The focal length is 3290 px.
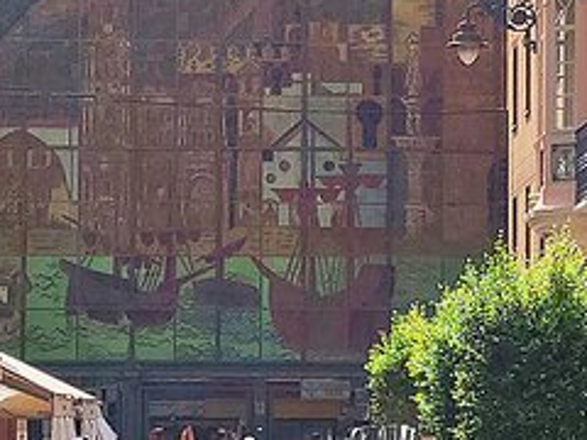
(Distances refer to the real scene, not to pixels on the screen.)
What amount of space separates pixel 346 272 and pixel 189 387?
401 centimetres

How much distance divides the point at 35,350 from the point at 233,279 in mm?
4334

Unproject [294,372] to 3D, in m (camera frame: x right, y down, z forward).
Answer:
(0.03, 3.15, 67.90)

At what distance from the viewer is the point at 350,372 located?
67769 mm

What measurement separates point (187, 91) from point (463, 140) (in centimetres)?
584

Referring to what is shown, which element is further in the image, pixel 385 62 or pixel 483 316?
pixel 385 62

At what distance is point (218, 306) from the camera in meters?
67.8

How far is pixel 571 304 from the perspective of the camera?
24851mm

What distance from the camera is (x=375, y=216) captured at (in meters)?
68.3

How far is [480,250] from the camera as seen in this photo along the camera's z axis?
68.3m

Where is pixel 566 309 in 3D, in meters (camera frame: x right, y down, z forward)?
(2.06, 0.67, 24.84)

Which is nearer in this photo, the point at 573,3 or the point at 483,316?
the point at 483,316

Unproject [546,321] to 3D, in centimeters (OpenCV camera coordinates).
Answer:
(190, 76, 2476)

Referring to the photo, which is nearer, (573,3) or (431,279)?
(573,3)

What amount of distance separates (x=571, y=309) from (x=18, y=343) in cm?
4296

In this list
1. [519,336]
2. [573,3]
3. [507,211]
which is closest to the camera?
[519,336]

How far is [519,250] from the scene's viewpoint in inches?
2293

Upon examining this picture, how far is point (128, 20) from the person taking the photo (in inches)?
2670

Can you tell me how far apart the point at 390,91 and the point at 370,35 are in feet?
4.09

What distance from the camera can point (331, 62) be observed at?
225 ft

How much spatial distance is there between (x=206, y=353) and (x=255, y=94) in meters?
5.46

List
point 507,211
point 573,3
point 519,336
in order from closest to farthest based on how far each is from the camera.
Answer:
point 519,336 → point 573,3 → point 507,211

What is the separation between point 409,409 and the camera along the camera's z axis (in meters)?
38.4
